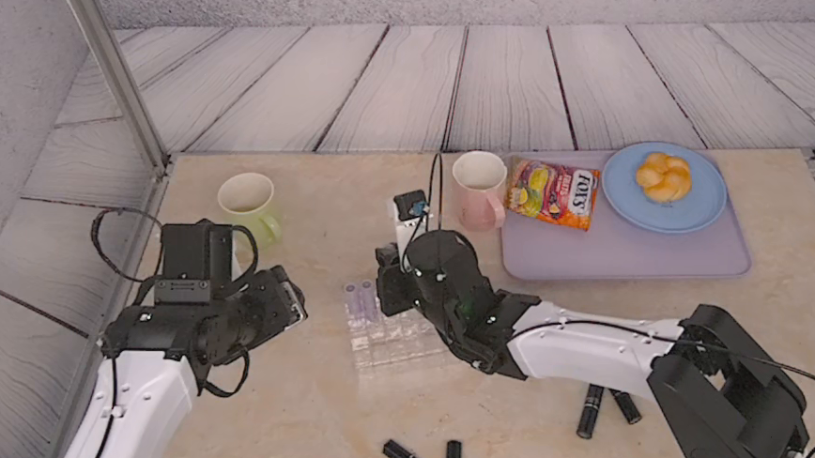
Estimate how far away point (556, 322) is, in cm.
67.2
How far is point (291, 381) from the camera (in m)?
0.961
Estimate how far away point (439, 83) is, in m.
1.159
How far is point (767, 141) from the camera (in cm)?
126.4
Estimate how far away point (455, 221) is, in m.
1.136
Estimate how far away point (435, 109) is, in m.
1.197
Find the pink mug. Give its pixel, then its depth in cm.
(477, 176), 107.9 cm
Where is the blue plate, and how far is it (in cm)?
(701, 205), 115.1 cm
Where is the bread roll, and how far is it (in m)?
(663, 178), 1.143 m
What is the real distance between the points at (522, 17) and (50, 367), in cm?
82.6
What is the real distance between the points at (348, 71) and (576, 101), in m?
0.379
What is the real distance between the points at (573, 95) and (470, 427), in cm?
56.3
